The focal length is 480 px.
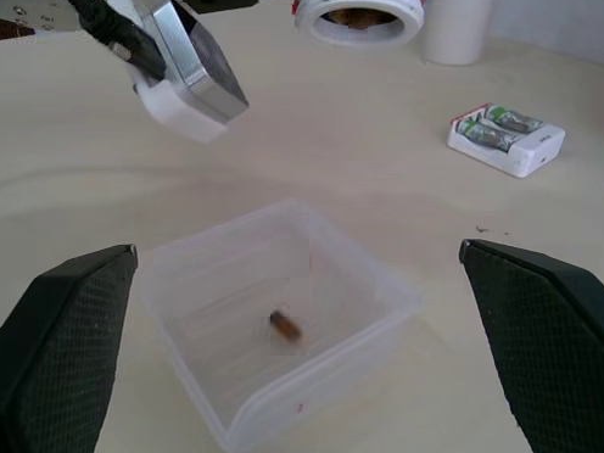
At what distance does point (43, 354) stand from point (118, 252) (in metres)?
0.04

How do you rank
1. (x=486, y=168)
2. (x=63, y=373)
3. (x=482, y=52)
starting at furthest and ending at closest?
(x=482, y=52) > (x=486, y=168) > (x=63, y=373)

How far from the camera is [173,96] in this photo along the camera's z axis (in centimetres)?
16.7

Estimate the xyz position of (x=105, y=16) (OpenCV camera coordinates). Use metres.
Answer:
(-0.061, -0.066, 0.144)

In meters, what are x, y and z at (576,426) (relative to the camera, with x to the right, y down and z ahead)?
(0.038, 0.028, 0.070)

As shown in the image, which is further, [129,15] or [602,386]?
[129,15]

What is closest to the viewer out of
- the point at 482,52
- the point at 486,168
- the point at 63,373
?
the point at 63,373

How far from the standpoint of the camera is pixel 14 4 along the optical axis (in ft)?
0.69

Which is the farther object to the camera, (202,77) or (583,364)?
(202,77)

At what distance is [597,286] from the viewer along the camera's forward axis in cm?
7.6

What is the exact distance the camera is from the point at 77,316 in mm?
69

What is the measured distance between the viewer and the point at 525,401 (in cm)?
8.2

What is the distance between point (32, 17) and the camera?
22.2 cm

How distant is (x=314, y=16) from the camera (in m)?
0.17

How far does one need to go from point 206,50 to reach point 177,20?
1.6 centimetres

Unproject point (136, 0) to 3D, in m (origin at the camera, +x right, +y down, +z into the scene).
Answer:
(-0.060, -0.082, 0.168)

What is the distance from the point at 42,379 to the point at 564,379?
0.236 ft

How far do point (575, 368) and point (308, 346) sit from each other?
0.658ft

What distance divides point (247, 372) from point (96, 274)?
181 mm

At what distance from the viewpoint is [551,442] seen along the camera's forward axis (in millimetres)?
75

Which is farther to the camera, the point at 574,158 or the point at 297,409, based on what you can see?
the point at 574,158

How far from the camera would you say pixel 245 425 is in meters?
0.21

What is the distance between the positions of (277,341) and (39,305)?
0.21 metres
